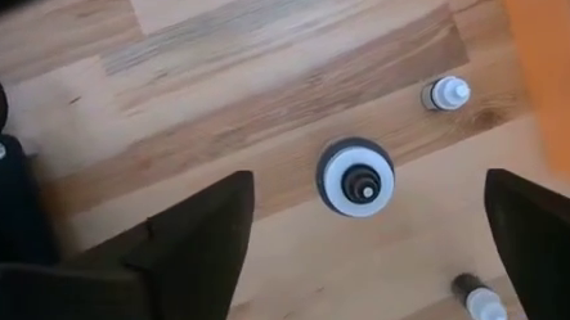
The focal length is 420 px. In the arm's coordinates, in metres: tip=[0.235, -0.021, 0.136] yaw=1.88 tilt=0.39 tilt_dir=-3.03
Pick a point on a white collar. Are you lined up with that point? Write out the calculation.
White collar: pixel (355, 177)
Spot straight below the gripper: (351, 172)
Offset right in the picture ≈ 0.002 m
Offset up in the picture ≈ -0.003 m
Picture right, in the arm's axes = (cos(yaw), sin(yaw)) = (cos(1.88), sin(1.88)) = (-0.304, 0.953)
Picture up, in the arm's axes = (-sin(yaw), cos(yaw)) = (-0.953, -0.304)
Move = offset right * picture right + offset up * picture up = 0.002 * (-0.304, 0.953) + (-0.003) * (-0.953, -0.304) = (0.002, 0.003) m
New position = tip + move = (0.235, -0.021) + (0.002, 0.003) = (0.237, -0.018) m
Length of the move = sqrt(0.002^2 + 0.003^2) = 0.004 m
Lined up (within 0.02 m)? 0.004 < 0.02, so yes
